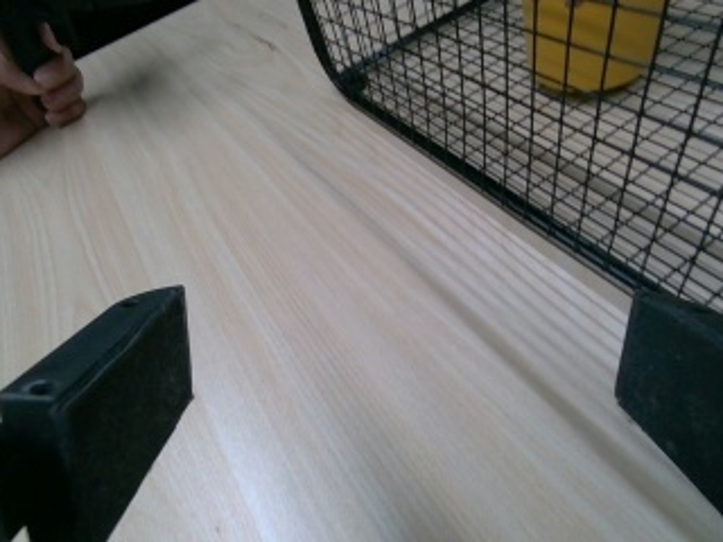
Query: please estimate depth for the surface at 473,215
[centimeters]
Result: 22.1 centimeters
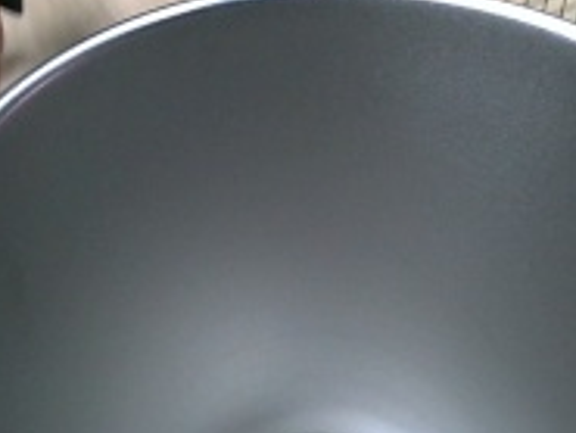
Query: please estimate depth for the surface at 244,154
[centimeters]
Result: 9.1 centimeters
